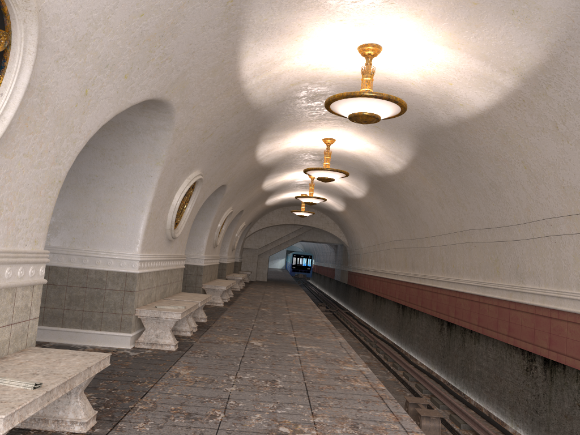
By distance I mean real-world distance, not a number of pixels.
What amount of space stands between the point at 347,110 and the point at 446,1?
1.62 meters

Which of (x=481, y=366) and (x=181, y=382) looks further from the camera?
(x=481, y=366)

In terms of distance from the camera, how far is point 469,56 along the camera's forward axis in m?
5.77

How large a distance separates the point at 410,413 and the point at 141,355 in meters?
4.58

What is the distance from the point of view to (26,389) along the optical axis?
2.71 metres

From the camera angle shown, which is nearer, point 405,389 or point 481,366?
point 481,366

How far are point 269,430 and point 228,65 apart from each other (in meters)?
3.80

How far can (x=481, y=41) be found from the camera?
5402 mm

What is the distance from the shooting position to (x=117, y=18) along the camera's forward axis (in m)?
3.47

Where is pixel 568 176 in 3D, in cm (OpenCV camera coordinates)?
(335, -49, 604)

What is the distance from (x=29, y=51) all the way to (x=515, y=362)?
7.84 metres

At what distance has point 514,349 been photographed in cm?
799

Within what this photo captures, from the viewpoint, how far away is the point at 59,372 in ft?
10.3

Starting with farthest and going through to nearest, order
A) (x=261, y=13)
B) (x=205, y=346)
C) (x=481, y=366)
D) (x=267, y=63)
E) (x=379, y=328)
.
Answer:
(x=379, y=328) → (x=481, y=366) → (x=205, y=346) → (x=267, y=63) → (x=261, y=13)

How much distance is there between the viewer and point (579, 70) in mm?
4854

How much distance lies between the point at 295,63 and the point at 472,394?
6928mm

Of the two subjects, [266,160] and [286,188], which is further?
[286,188]

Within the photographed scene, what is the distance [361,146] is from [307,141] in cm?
119

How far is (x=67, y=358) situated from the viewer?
3.52 meters

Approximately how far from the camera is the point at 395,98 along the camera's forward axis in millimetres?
5754

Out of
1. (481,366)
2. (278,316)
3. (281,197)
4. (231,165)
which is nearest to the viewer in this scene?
(481,366)

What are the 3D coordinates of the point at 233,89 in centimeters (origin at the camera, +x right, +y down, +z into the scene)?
(-72, -163, 639)

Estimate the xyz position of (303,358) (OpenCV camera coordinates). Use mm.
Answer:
(182, 1921, 6855)
